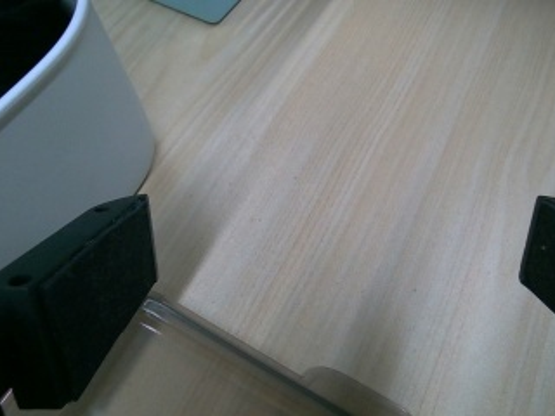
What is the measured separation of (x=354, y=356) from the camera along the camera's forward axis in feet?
0.458

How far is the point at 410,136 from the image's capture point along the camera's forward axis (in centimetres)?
17.9

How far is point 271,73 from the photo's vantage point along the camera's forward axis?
0.200 meters

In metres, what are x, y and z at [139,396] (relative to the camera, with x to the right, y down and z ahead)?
(-0.049, 0.068, 0.140)

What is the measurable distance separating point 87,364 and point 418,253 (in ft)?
0.417

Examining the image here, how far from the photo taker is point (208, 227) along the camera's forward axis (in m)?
0.165

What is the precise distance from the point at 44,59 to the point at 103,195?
0.195 ft

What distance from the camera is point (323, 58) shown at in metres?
0.203

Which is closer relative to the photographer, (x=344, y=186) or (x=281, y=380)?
(x=281, y=380)

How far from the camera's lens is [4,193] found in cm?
11.0

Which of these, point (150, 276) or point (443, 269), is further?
point (443, 269)

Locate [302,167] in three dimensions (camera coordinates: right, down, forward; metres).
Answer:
(0.012, -0.019, 0.175)

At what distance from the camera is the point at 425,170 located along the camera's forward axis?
0.170m

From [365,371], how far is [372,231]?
0.185ft

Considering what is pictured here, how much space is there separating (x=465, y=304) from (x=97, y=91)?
0.506ft

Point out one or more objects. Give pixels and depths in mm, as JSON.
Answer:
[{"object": "compartment tray", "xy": [21, 182], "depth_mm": 113}]

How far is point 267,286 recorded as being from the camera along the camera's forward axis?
0.502 feet
